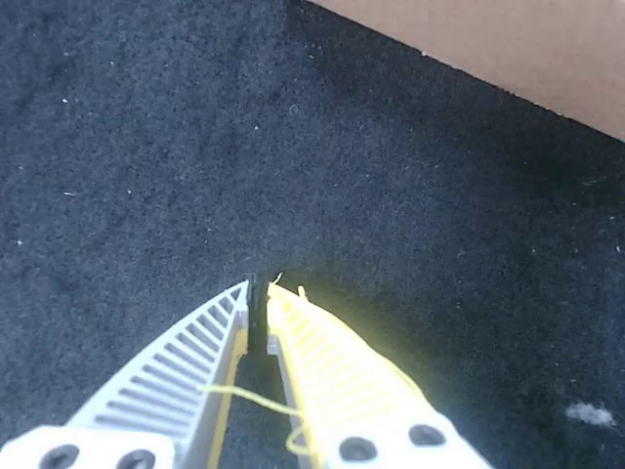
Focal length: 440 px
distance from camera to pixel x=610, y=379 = 136 mm
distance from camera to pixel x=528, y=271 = 138 mm
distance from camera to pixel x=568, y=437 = 132 mm
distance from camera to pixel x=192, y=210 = 136 mm
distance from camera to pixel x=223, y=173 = 137 mm
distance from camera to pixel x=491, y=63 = 133 mm
